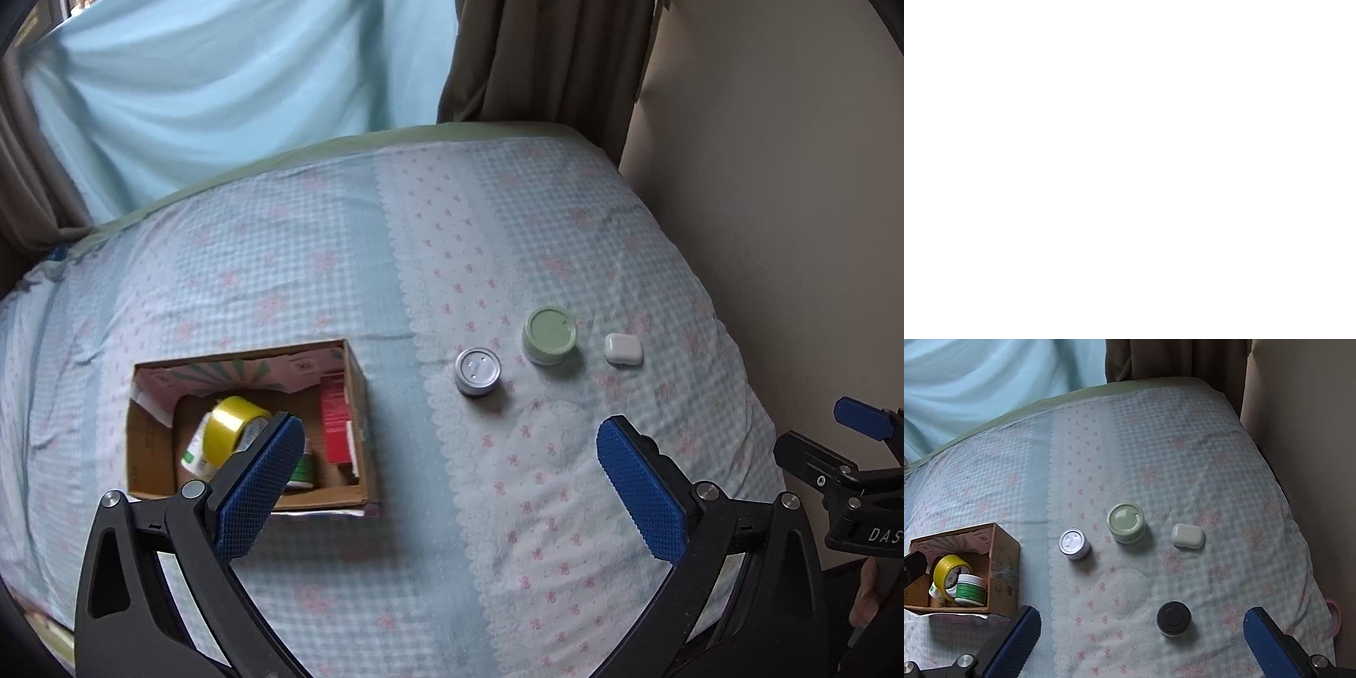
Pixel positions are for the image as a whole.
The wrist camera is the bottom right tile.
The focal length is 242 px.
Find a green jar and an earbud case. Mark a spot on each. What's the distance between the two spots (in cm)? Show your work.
Green jar: at (1127, 522), depth ≈ 43.0 cm
Earbud case: at (1189, 535), depth ≈ 42.9 cm
Offset in the image plane ≈ 11.3 cm
Depth offset = 43.0 - 42.9 = 0.1 cm
Straight-line distance = √(offset in the image plane² + depth offset²) = √(11.3² + 0.1²) = 11.3 cm
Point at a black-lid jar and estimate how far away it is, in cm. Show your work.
Position in the image: (1174, 619)
Edges: (1158, 626), (1189, 610)
Span in pixels = √((1189 - 1158)² + (626 - 610)²) = 35 px
True span ≈ 5.3 cm
Depth = focal length × true span / span in pixels = 242 × 5.3 / 35 = 36.6 cm
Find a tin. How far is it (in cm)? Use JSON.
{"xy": [1074, 543], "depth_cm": 42.6}
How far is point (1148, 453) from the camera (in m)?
0.534
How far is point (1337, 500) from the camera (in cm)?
42.5
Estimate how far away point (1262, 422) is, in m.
0.672
